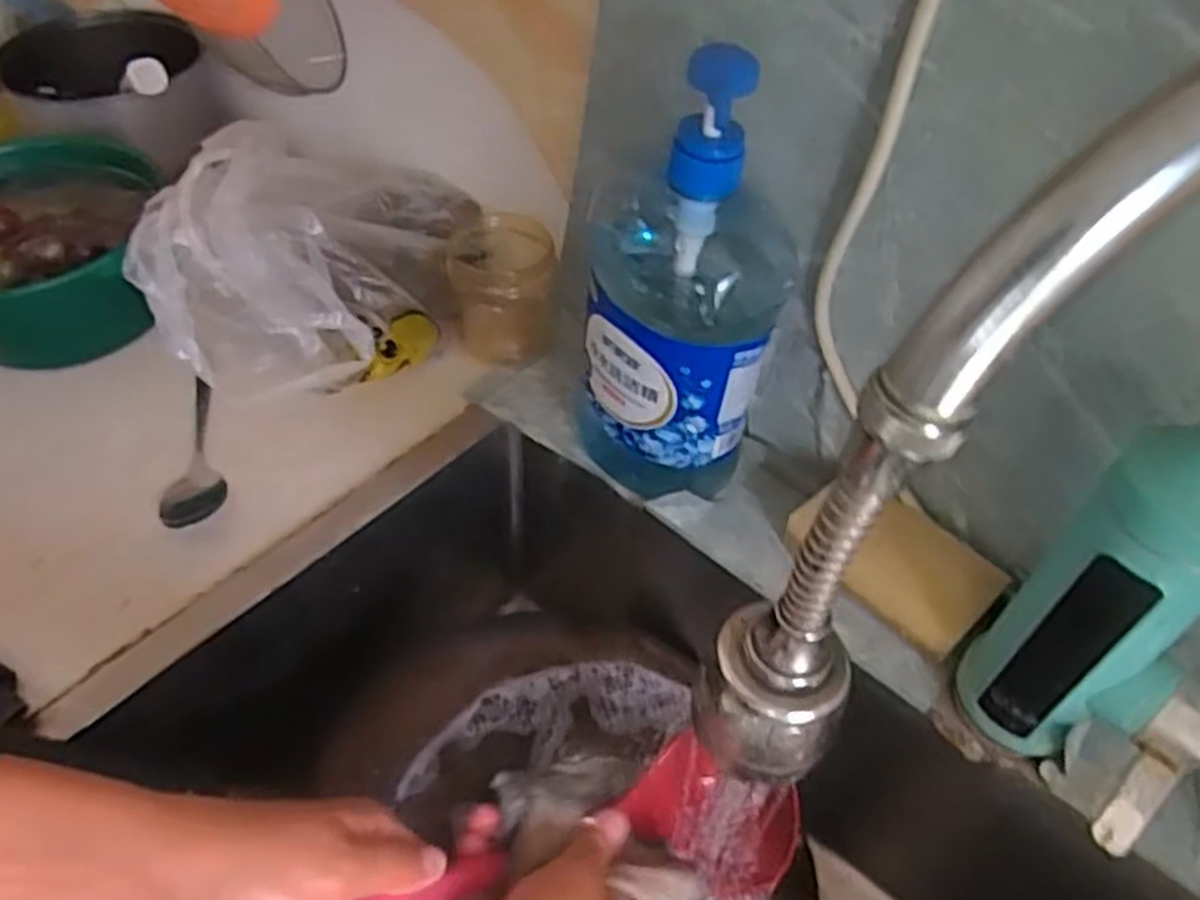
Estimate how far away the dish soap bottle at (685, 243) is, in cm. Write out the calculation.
Endpoints: (708, 42), (671, 494)
True span ≈ 25.1 cm
Span in pixels = sqrt((708 - 671)^2 + (494 - 42)^2) = 454 px
Focal length ≈ 890 px
Distance = focal length * true span / span in pixels = 890 * 25.1 / 454 = 49.2 cm
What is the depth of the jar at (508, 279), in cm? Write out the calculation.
Endpoints: (501, 212), (501, 365)
True span ≈ 10.6 cm
Span in pixels = 365 - 212 = 153 px
Distance = focal length * true span / span in pixels = 890 * 10.6 / 153 = 61.7 cm
